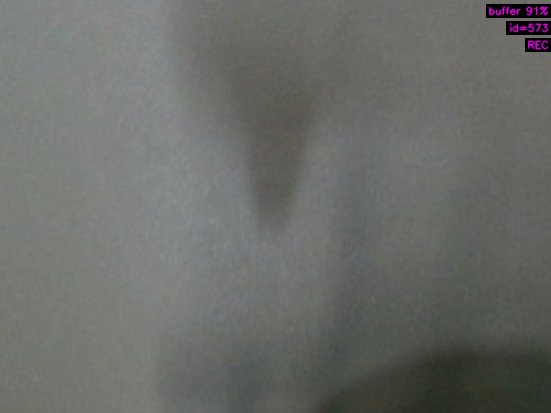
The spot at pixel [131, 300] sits twenty-two centimetres from the camera.
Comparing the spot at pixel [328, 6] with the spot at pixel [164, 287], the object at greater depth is the spot at pixel [164, 287].
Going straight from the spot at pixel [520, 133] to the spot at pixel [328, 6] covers six centimetres.
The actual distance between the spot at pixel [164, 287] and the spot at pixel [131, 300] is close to one centimetre.
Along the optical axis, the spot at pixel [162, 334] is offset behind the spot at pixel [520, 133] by four centimetres.
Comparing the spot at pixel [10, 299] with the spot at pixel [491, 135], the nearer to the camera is the spot at pixel [491, 135].
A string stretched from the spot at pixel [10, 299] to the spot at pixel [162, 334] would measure four centimetres.
